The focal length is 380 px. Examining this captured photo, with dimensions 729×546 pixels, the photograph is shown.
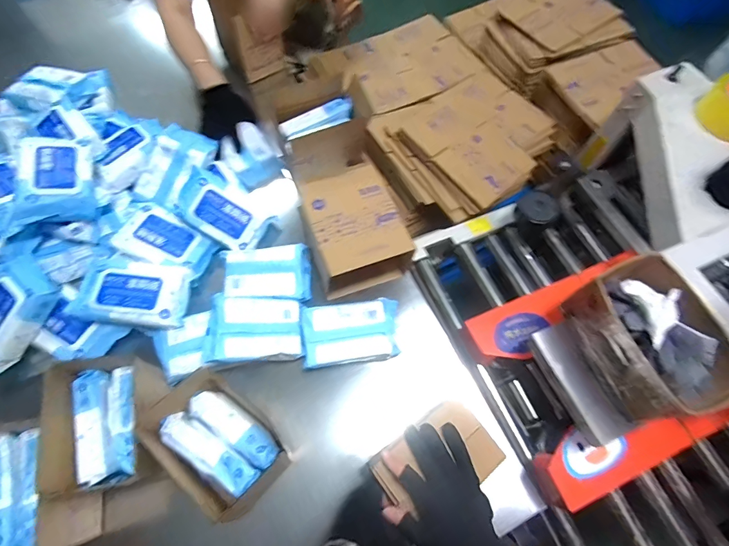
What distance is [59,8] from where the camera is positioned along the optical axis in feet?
4.352

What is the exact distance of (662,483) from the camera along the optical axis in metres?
0.630

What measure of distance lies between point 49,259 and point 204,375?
0.411 m

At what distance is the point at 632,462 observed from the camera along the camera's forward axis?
25.46 inches

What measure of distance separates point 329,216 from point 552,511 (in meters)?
0.600

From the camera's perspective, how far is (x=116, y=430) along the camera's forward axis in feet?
1.720

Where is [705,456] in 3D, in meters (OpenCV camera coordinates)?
(0.576, 0.310, 0.650)

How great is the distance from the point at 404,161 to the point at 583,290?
476 mm

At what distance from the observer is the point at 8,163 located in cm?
70.7

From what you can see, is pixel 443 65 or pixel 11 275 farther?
pixel 443 65

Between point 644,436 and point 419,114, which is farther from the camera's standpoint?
point 419,114

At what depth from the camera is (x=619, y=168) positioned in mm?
841

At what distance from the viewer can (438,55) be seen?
1.136m

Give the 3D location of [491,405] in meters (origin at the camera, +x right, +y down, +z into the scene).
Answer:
(0.221, 0.230, 0.669)

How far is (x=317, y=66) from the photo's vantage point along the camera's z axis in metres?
1.065

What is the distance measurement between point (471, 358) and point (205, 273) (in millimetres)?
524

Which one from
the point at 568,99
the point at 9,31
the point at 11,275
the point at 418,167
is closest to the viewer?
the point at 11,275

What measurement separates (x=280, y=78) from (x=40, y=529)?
3.383 ft

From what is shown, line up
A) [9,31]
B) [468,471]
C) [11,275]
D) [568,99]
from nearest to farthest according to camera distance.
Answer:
1. [468,471]
2. [11,275]
3. [568,99]
4. [9,31]

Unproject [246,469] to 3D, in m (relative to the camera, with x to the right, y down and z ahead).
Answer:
(-0.155, 0.257, 0.503)

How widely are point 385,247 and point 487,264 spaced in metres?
0.263

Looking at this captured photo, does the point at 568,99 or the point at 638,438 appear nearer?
the point at 638,438

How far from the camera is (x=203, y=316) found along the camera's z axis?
67.3cm
